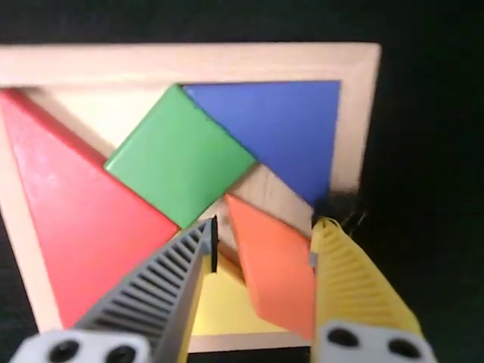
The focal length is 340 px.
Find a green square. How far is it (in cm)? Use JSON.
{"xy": [178, 155], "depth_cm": 11.1}
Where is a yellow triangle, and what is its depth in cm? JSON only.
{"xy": [220, 306], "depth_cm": 13.9}
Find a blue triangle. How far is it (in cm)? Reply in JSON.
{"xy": [291, 125], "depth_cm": 11.1}
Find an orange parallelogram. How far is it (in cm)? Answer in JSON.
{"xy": [276, 265], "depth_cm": 13.0}
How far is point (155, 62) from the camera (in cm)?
10.1
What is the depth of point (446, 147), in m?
0.119
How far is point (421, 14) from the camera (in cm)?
10.1
